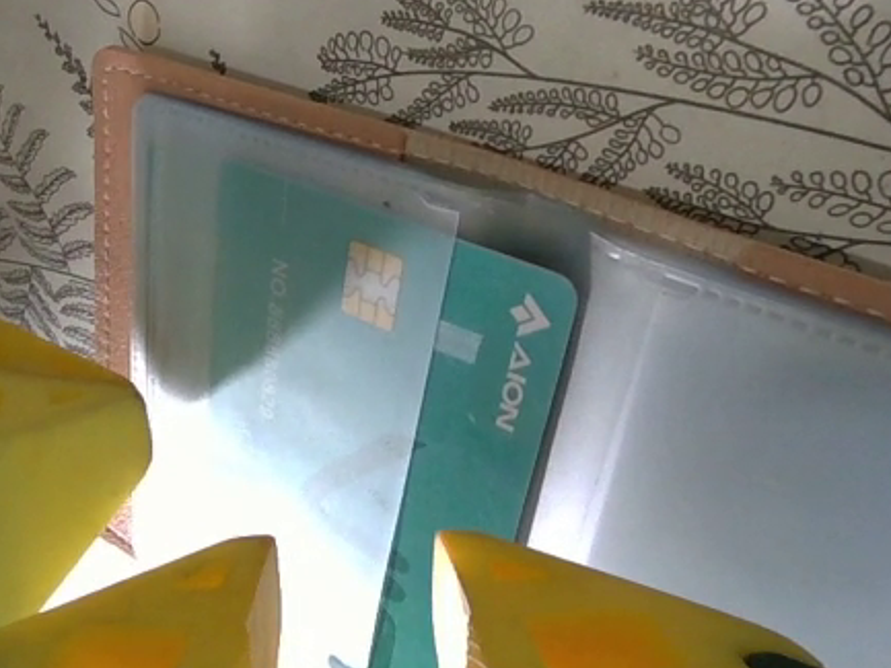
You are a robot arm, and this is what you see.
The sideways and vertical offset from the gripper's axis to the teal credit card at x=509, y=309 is 0.8 in to the right and 1.0 in up.
